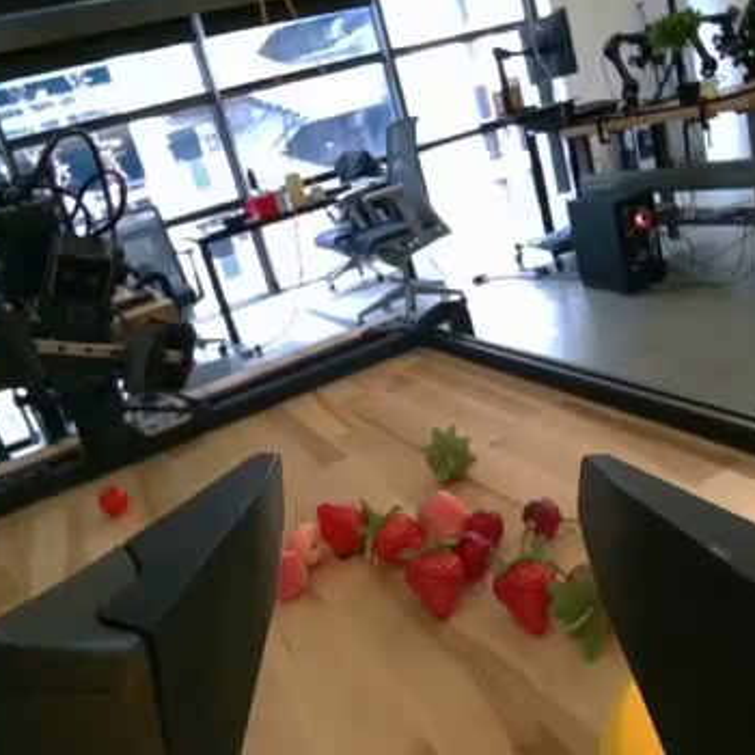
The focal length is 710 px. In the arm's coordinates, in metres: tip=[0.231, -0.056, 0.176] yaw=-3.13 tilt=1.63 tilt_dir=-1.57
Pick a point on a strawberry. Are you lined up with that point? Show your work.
Strawberry: at (436, 568)
Spot straight below the gripper: below the picture
Offset right in the picture: about -0.025 m
Offset up in the picture: about 0.227 m
Picture right, in the arm's axes = (cos(yaw), sin(yaw)) = (cos(-3.13), sin(-3.13)) = (-1.000, -0.012)
Picture up, in the arm's axes = (-sin(yaw), cos(yaw)) = (0.012, -1.000)
Move = offset right * picture right + offset up * picture up = -0.025 * (-1.000, -0.012) + 0.227 * (0.012, -1.000) = (0.028, -0.227) m
Target = tip + move = (0.231, -0.056) + (0.028, -0.227) = (0.259, -0.283) m
Distance to move = sqrt(0.028^2 + (-0.227)^2) = 0.229 m
Lined up (within 0.02 m)? 0.229 >= 0.02, so no
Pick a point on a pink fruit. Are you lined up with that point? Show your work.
Pink fruit: at (441, 510)
Spot straight below the gripper: below the picture
Offset right in the picture: about -0.019 m
Offset up in the picture: about 0.291 m
Picture right, in the arm's axes = (cos(yaw), sin(yaw)) = (cos(-3.13), sin(-3.13)) = (-1.000, -0.012)
Picture up, in the arm's axes = (-sin(yaw), cos(yaw)) = (0.012, -1.000)
Move = offset right * picture right + offset up * picture up = -0.019 * (-1.000, -0.012) + 0.291 * (0.012, -1.000) = (0.022, -0.291) m
Target = tip + move = (0.231, -0.056) + (0.022, -0.291) = (0.253, -0.347) m
Distance to move = sqrt(0.022^2 + (-0.291)^2) = 0.292 m
Lined up (within 0.02 m)? 0.292 >= 0.02, so no
